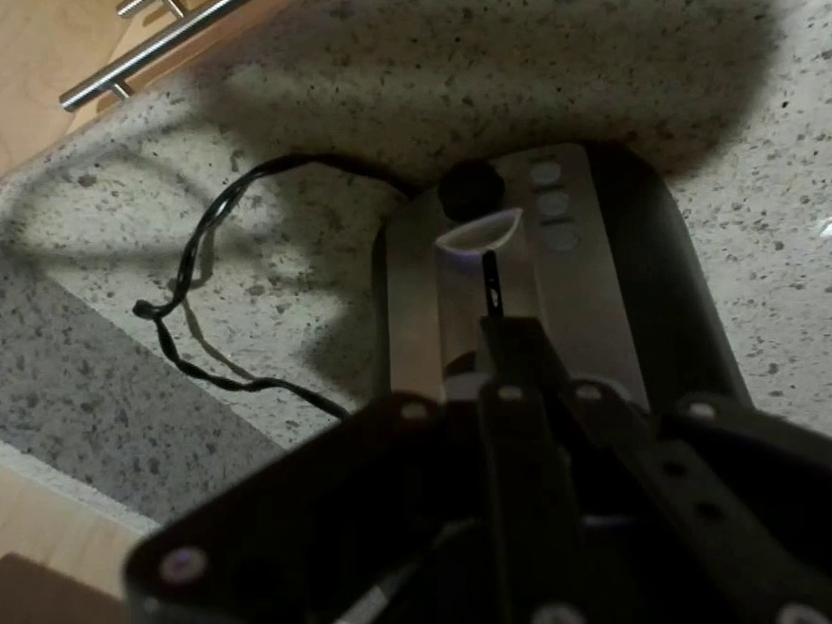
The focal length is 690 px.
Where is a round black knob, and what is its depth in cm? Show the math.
Pixel: (472, 190)
Opposite edges: (439, 200), (503, 179)
Span in the image = sqrt((503 - 439)**2 + (200 - 179)**2) = 67 px
Actual span ~ 2.9 cm
Distance from the camera = focal length * actual span / span in the image = 690 * 2.9 / 67 = 29.9 cm
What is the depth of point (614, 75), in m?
0.308
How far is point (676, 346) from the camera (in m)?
0.241
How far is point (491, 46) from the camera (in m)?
0.299
